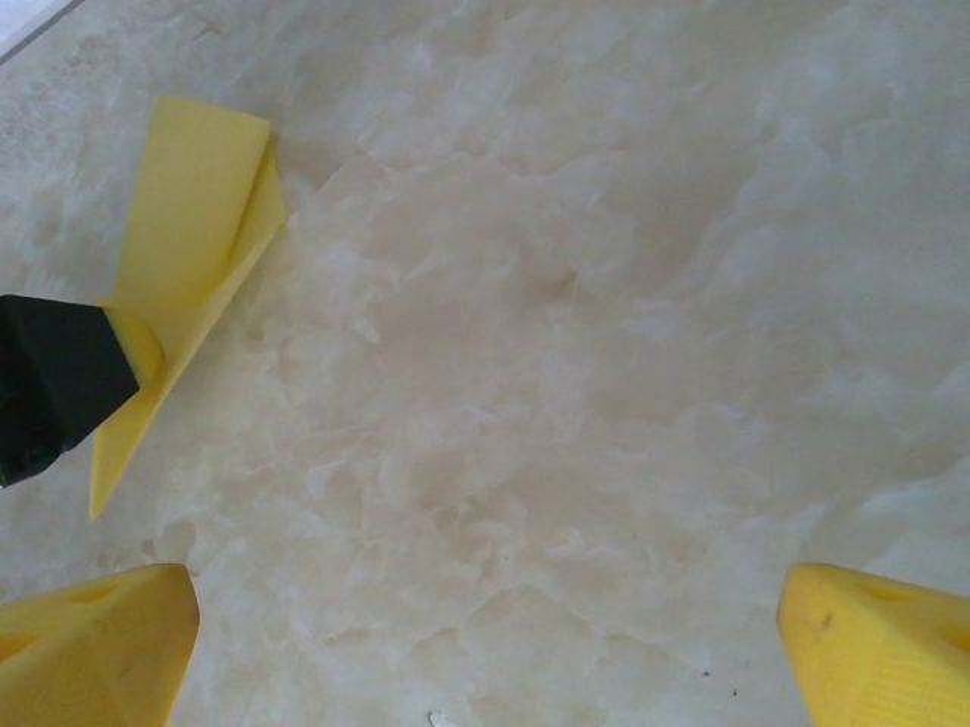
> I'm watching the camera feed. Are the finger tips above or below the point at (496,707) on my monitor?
above
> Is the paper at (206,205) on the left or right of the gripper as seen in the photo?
left
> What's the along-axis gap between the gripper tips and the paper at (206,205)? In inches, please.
9.0 in
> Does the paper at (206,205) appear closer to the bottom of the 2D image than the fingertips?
no
